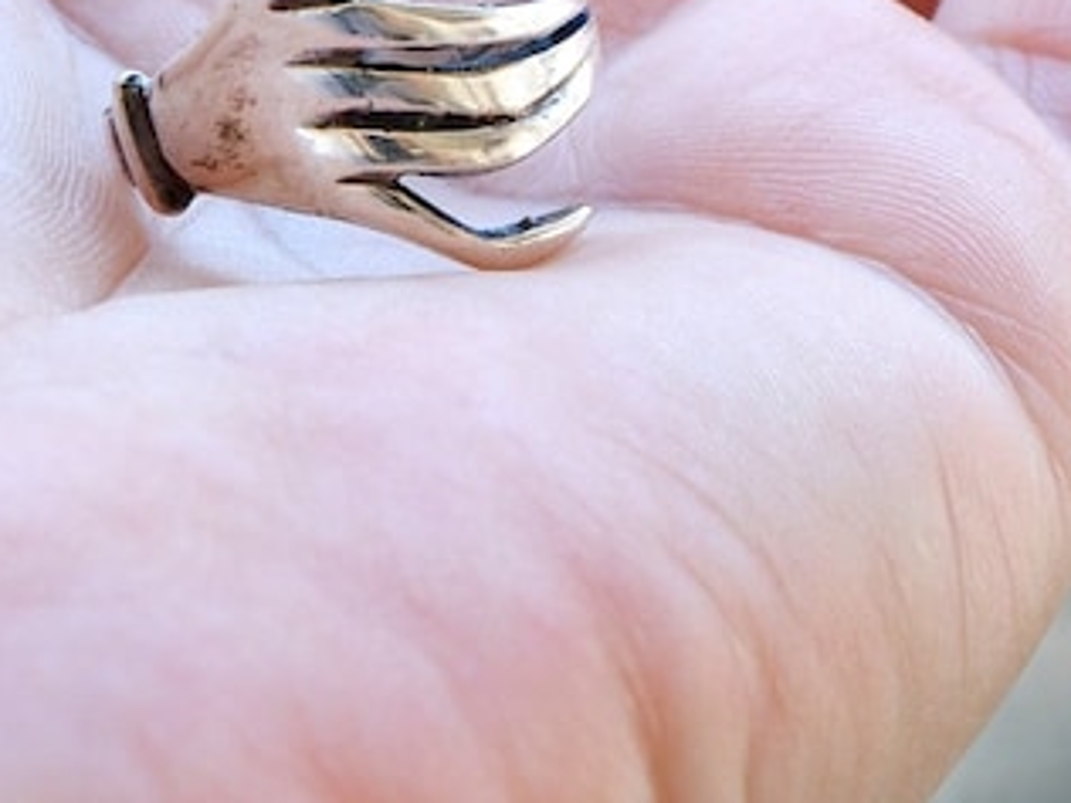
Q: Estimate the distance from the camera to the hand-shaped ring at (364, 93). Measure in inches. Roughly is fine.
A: 9 in
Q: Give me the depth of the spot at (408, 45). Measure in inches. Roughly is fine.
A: 9 in
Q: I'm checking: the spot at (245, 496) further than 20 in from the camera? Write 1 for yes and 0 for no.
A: 0
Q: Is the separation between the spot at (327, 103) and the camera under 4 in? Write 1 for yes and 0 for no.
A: 0
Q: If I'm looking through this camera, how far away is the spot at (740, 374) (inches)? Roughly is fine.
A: 8 in
